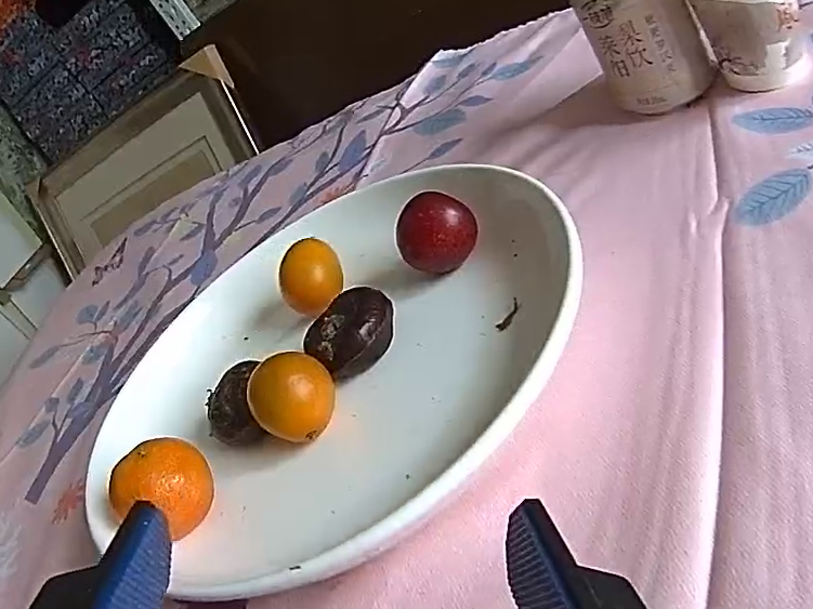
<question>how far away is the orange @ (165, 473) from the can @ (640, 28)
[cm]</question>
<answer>31.7 cm</answer>
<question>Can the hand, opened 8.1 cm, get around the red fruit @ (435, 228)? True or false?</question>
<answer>true</answer>
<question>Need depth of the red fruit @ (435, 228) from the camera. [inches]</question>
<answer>12.0 in</answer>
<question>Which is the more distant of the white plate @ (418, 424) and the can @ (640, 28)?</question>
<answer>the can</answer>
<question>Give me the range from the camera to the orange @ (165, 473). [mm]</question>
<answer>266 mm</answer>
